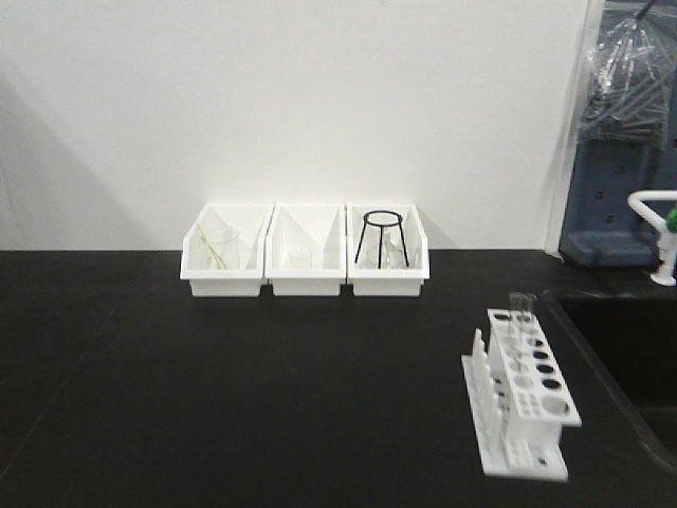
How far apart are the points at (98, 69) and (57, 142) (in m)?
0.18
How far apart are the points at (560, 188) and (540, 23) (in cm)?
34.7
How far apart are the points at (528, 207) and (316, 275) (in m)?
0.53
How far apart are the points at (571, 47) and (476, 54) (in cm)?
18.8
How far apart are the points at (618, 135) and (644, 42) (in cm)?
17.4
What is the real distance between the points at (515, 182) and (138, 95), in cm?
83.4
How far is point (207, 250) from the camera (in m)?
1.06
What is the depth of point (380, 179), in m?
1.15
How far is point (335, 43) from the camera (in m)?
1.03
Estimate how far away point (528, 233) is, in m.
1.21
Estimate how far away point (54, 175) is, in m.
1.15
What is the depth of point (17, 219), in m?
1.18
